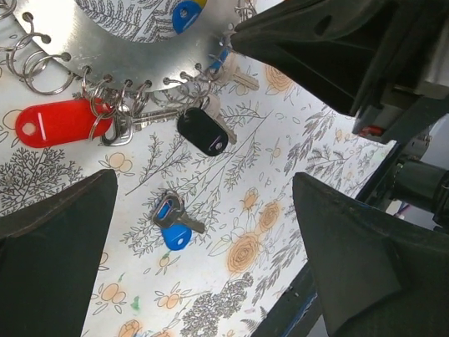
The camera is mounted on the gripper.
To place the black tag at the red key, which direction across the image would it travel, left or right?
left
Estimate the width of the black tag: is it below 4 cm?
yes
